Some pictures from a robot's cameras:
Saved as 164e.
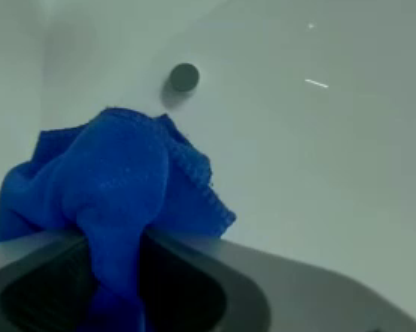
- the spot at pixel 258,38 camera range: 34.5 cm.
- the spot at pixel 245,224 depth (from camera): 41.8 cm.
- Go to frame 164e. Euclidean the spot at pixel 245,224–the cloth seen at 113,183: 35.3 cm.
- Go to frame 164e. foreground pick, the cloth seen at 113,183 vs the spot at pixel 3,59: The cloth seen at 113,183.
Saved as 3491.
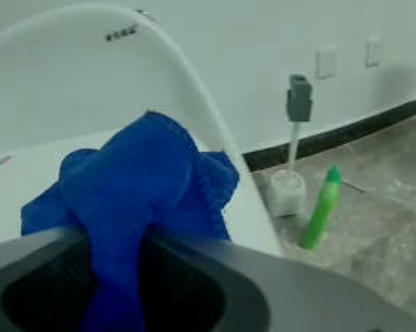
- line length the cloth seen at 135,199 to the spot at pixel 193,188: 2.9 cm.
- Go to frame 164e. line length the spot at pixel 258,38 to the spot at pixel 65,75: 40.4 cm.
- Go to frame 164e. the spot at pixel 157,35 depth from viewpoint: 35.7 cm.
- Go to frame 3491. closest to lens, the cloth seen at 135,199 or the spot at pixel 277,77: The cloth seen at 135,199.
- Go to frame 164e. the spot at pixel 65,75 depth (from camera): 40.4 cm.
